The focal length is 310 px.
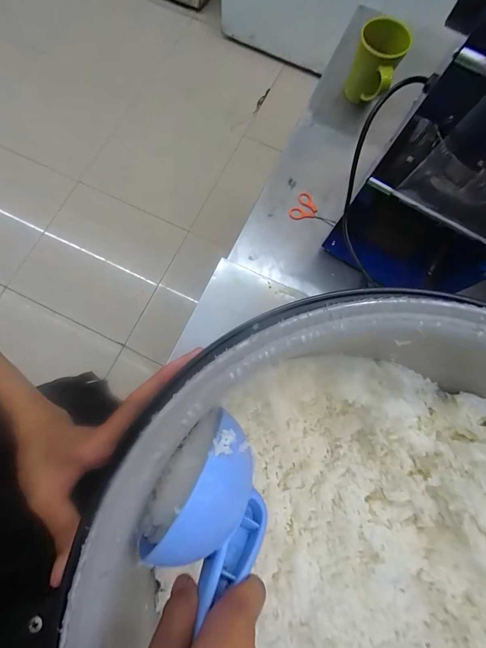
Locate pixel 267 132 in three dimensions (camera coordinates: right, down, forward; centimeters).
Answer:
(12.3, -104.2, 169.6)

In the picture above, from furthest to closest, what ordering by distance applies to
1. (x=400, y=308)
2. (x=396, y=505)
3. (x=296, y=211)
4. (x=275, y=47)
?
(x=275, y=47)
(x=296, y=211)
(x=396, y=505)
(x=400, y=308)

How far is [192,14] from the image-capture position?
1.741 m

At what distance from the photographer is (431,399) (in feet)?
0.908

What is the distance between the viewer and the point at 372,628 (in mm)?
255

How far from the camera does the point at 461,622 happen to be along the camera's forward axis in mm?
244

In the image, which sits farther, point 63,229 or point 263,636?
point 63,229

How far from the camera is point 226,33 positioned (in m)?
1.788

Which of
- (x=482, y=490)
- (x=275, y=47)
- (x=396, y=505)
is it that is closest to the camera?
(x=482, y=490)

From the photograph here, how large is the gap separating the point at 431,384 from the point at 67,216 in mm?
1797

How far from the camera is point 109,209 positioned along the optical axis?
1.530 metres

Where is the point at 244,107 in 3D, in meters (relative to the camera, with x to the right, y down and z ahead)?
(-0.004, -1.153, 1.652)

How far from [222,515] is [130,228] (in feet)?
5.373

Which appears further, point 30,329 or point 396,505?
point 30,329

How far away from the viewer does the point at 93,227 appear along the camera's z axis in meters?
1.592

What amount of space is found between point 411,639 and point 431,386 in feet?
0.632

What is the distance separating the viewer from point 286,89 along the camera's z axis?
159.5 cm

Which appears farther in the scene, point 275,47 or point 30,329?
point 275,47

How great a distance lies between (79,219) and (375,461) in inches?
69.00

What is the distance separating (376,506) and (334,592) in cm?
7.9

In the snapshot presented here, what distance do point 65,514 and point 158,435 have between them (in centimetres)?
8.2

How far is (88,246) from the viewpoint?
1.645m

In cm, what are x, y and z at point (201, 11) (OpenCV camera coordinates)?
(-24.4, -175.1, 171.3)
